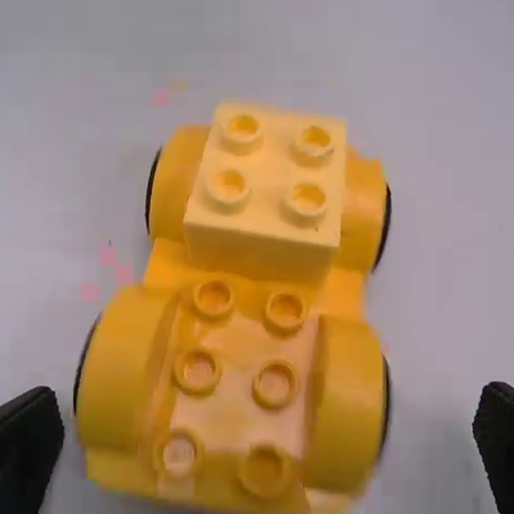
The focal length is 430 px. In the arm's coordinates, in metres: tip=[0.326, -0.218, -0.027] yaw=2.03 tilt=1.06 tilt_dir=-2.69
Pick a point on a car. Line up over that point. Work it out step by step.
Car: pixel (245, 403)
Where the gripper would land: (269, 409)
Offset right in the image ≈ -0.004 m
Offset up in the image ≈ -0.002 m
Image right, in the arm's axes = (cos(yaw), sin(yaw)) = (cos(2.03), sin(2.03)) = (-0.443, 0.896)
Image up, in the arm's axes = (-sin(yaw), cos(yaw)) = (-0.896, -0.443)
Move = offset right × image right + offset up × image up = -0.004 × (-0.443, 0.896) + (-0.002) × (-0.896, -0.443) = (0.004, -0.003) m
Target = tip + move = (0.326, -0.218) + (0.004, -0.003) = (0.330, -0.221) m
Distance to move = √(0.004² + (-0.003)²) = 0.005 m
Lined up to begin with (within 0.02 m)? 0.005 < 0.02, so yes
